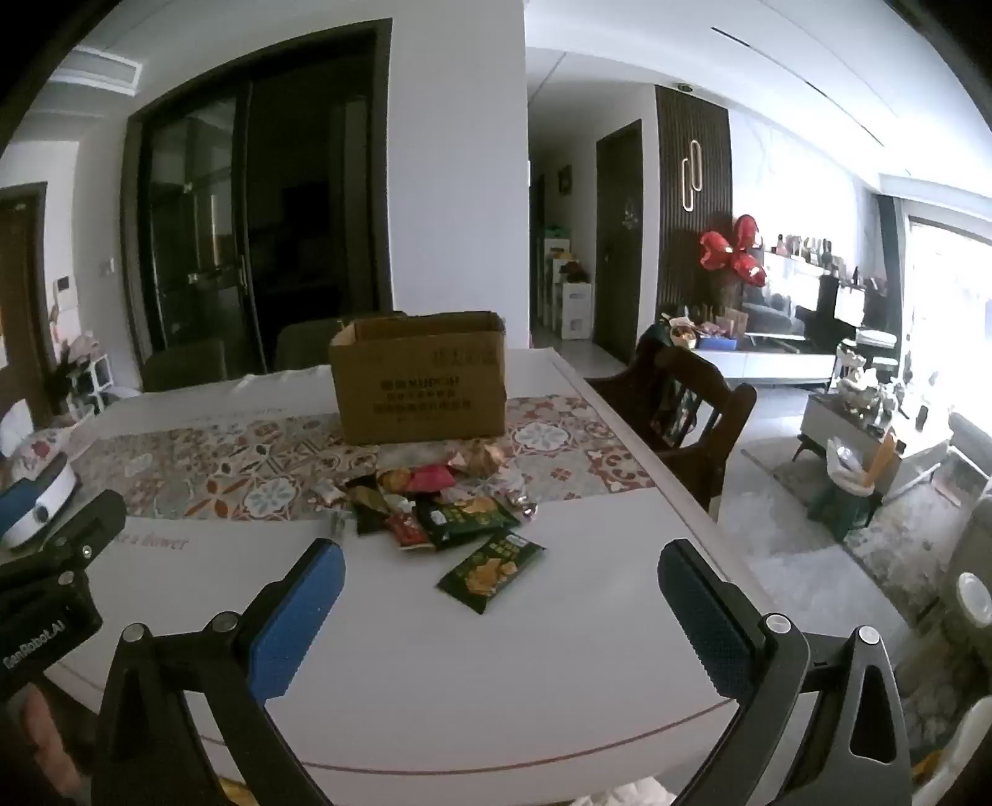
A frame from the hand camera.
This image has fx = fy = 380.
**Question:** Could you tell me the width of the cardboard box? In metres, please.
**Answer:** approx. 0.229 m

**Question:** How far off is the cardboard box from whoever took this picture? In metres, please.
**Answer:** approx. 0.489 m

